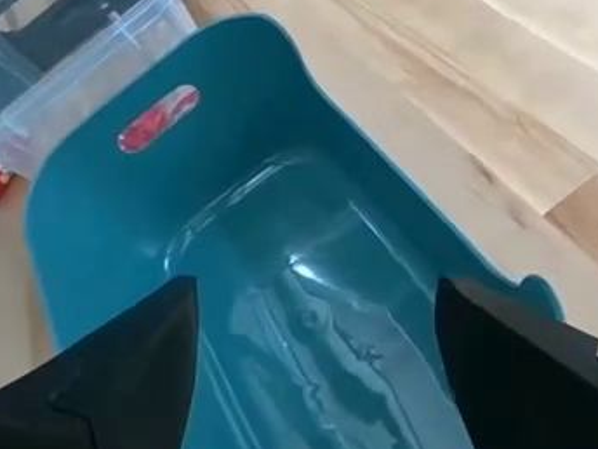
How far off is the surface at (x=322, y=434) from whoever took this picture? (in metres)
About 0.320m.
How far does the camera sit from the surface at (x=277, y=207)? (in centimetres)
I'd say 40.1cm.
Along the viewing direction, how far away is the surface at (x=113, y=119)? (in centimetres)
Roughly 34.4cm.
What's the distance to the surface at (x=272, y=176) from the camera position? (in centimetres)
Maybe 41.3cm.
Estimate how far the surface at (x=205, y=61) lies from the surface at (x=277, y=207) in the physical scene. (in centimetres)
About 11.4cm apart.
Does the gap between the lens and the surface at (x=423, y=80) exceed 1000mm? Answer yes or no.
no
